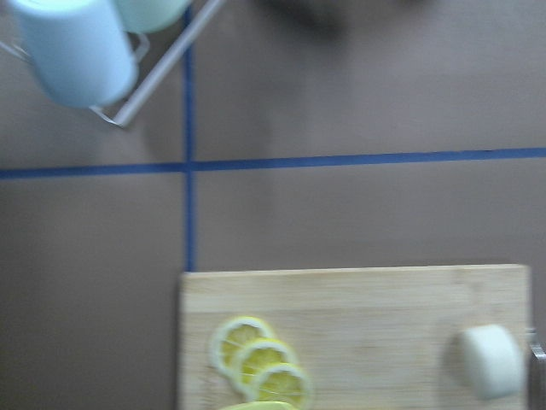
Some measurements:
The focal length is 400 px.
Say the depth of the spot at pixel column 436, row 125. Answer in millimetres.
It's 396 millimetres away.

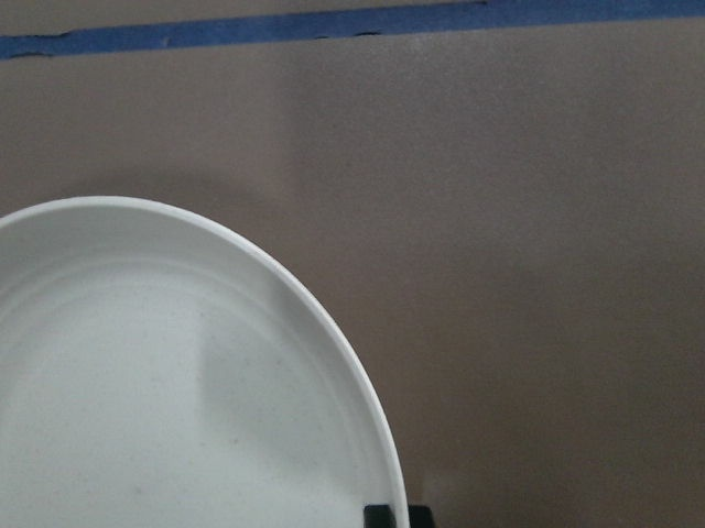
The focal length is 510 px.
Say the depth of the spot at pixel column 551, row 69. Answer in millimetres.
It's 175 millimetres away.

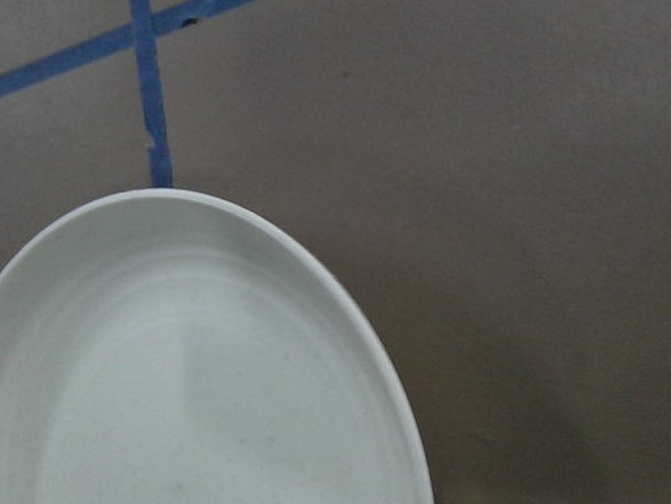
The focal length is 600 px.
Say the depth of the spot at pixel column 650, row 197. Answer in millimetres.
It's 166 millimetres away.

